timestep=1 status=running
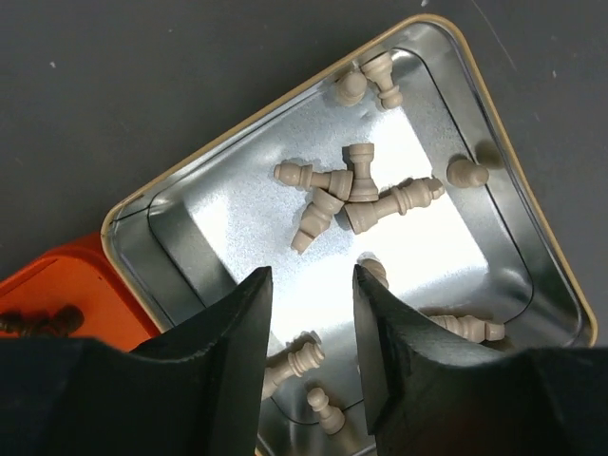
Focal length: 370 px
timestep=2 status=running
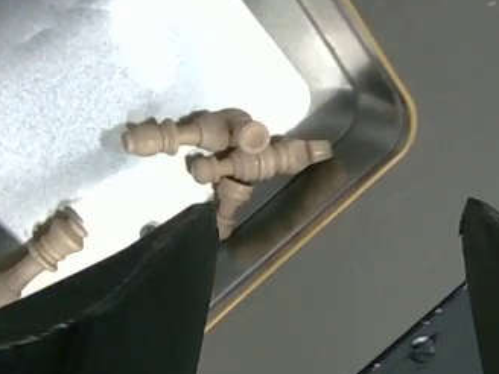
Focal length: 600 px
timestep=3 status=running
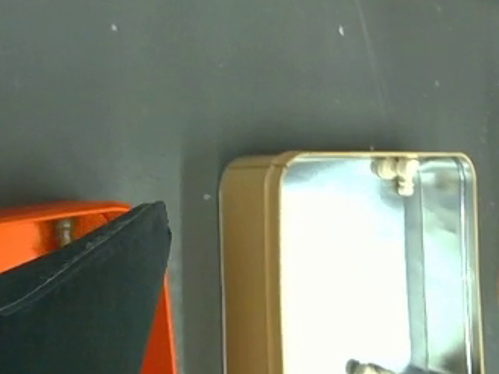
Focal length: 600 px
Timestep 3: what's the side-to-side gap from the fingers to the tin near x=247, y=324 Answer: left 49 millimetres
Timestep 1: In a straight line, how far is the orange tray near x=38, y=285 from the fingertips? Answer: 182 millimetres
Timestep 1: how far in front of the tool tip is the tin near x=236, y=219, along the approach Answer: 62 millimetres
